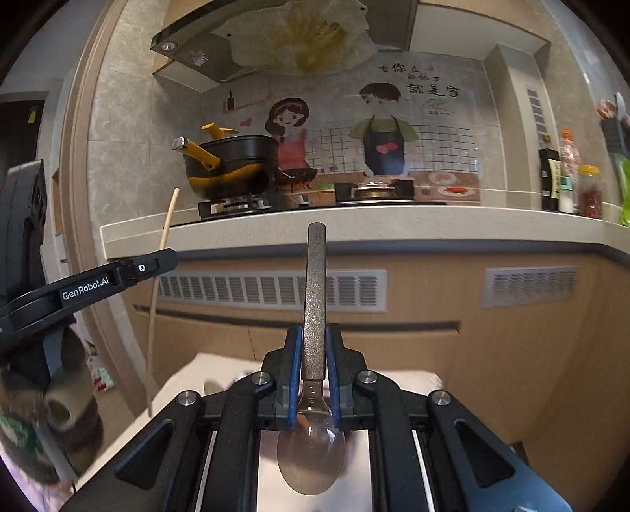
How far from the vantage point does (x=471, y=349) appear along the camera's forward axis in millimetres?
397

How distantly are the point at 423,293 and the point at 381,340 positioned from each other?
0.122 meters

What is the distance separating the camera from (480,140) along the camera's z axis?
70.4cm

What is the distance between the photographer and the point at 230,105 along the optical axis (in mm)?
891

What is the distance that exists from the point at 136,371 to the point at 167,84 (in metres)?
1.145

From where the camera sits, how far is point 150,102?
618 mm

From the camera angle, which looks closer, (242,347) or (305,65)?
(242,347)

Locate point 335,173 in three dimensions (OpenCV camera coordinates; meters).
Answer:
(0.083, -0.368, 0.896)

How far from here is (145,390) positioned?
64.2cm

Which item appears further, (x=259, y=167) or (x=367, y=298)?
(x=259, y=167)

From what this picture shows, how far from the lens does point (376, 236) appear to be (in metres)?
0.364

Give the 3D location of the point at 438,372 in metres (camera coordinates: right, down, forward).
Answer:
(0.260, 0.219, 0.427)

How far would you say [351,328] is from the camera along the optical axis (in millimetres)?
457

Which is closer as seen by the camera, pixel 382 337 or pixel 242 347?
pixel 382 337

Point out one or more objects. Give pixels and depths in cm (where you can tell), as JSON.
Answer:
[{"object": "slotted vent", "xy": [272, 290], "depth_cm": 46.0}, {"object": "spoon", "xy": [313, 315], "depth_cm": 13.4}, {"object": "chopstick", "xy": [153, 307]}, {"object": "pale counter", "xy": [394, 229], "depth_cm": 35.3}, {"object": "stove", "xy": [236, 207], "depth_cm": 69.1}]

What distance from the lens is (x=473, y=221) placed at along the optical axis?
316mm

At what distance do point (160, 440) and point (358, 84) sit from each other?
108.3 centimetres

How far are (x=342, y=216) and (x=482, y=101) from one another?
934 mm
